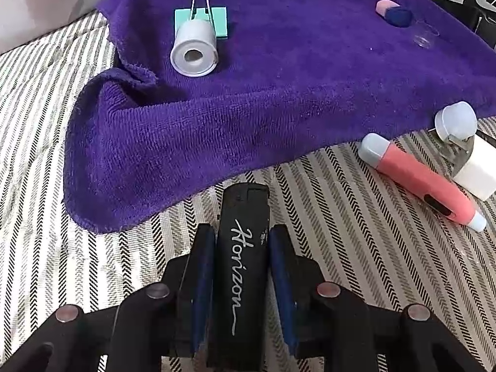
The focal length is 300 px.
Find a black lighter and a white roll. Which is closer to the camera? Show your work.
Black lighter: pixel (240, 249), depth ≈ 11.0 cm
White roll: pixel (194, 52), depth ≈ 18.1 cm
Comparison: 11.0 < 18.1
Closer to the camera: black lighter
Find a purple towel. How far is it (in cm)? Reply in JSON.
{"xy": [311, 72], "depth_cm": 19.8}
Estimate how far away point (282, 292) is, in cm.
8.0
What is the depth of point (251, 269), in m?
0.106
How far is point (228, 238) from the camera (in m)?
0.114
